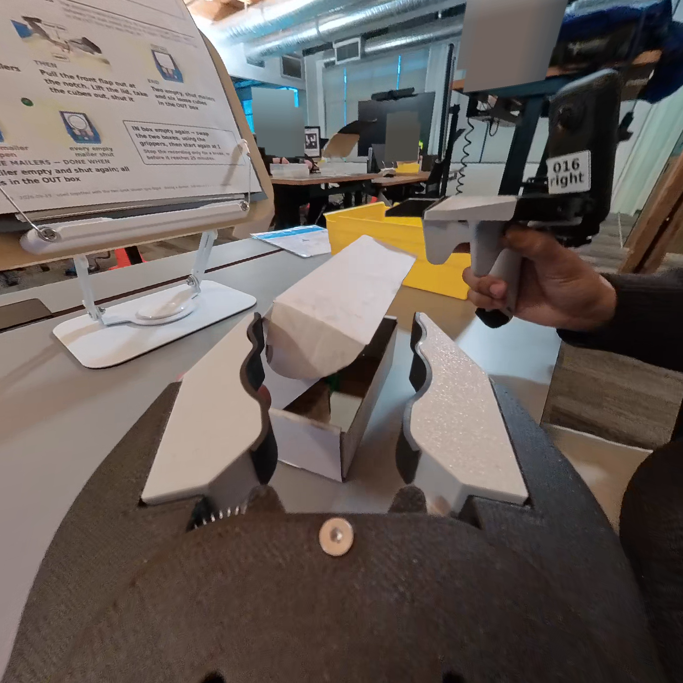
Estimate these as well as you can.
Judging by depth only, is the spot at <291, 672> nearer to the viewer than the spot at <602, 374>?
yes
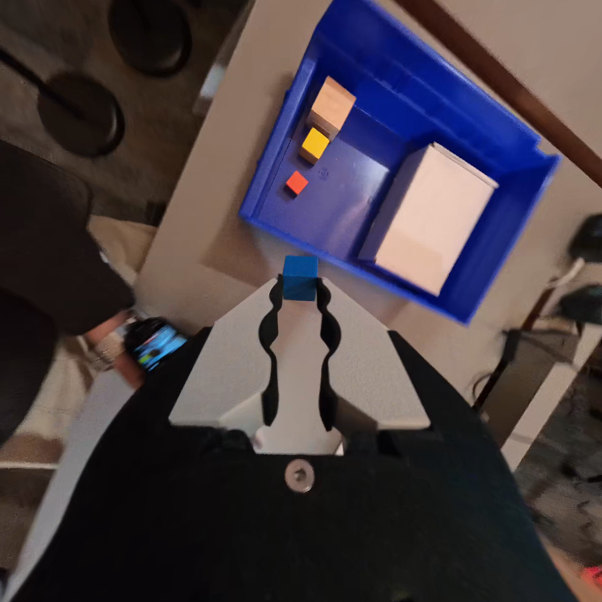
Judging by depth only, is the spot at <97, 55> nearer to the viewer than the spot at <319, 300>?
no
